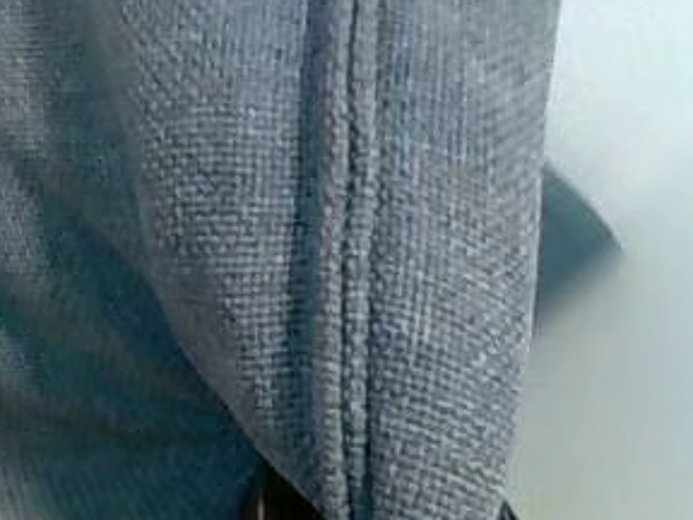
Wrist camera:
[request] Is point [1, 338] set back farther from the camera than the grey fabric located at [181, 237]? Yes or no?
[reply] yes
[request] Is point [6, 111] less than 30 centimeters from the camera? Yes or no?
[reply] yes
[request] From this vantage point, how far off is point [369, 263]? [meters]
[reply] 0.077 meters
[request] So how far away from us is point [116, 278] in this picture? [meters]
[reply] 0.111 meters
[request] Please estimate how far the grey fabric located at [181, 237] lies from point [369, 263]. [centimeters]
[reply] 1.7 centimeters
